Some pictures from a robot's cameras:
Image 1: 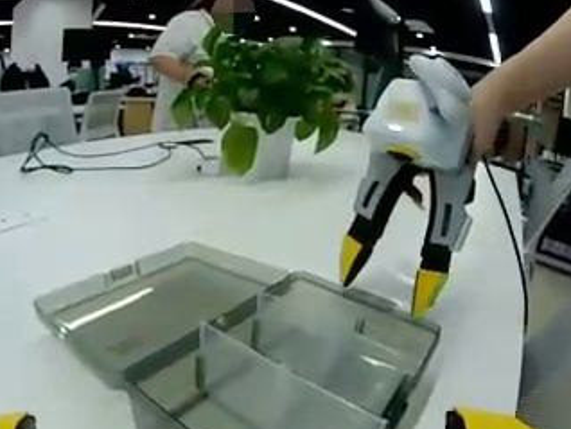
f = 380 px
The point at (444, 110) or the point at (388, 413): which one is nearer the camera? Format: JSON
{"value": "point at (388, 413)"}

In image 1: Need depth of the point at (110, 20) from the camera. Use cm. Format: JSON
{"value_cm": 475}

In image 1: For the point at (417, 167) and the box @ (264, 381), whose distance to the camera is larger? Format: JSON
{"value": "point at (417, 167)"}

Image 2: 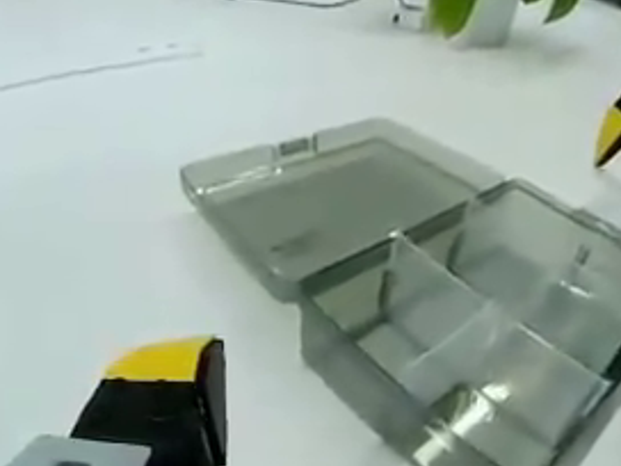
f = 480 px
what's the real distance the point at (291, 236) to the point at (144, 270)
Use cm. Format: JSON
{"value_cm": 8}

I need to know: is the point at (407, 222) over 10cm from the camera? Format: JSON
{"value": true}

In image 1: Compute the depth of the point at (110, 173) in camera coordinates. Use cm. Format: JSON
{"value_cm": 70}

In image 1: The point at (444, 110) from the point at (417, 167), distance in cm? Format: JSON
{"value_cm": 9}

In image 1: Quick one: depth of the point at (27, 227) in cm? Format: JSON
{"value_cm": 41}

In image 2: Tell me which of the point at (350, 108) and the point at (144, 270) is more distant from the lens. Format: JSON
{"value": "point at (350, 108)"}

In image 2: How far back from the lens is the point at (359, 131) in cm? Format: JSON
{"value_cm": 33}

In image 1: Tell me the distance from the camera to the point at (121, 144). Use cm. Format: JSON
{"value_cm": 104}

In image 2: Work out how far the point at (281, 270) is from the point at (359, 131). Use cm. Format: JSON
{"value_cm": 15}

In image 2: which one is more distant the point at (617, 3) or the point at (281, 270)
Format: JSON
{"value": "point at (617, 3)"}

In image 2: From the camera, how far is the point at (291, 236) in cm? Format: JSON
{"value_cm": 24}

